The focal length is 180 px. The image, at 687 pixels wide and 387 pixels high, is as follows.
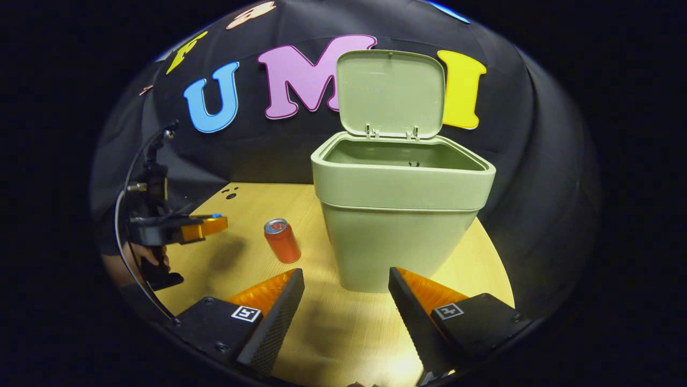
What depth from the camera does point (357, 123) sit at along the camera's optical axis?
288mm

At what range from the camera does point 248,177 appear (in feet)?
2.37

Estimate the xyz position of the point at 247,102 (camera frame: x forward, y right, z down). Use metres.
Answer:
(0.418, -0.320, -0.362)

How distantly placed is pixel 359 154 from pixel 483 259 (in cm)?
41.3

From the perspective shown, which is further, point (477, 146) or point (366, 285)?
point (477, 146)

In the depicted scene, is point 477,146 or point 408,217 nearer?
point 408,217

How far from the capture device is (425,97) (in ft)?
0.74

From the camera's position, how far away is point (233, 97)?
15.52 inches

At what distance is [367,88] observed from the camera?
24.0cm

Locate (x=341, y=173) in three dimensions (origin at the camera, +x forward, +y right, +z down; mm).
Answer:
(143, -2, -25)

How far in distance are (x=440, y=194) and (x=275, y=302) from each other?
0.16 m

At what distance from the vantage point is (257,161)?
630 millimetres

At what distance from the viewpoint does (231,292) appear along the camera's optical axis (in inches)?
10.96

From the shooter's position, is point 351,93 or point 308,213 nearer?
point 351,93

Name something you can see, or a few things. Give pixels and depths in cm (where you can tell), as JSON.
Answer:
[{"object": "table", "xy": [343, 344]}, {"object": "can", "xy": [282, 241], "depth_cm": 33.1}, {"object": "bin", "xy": [400, 207], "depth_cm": 14.9}]

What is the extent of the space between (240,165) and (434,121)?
2.451 feet

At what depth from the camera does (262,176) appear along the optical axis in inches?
27.76

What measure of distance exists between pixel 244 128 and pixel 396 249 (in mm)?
632
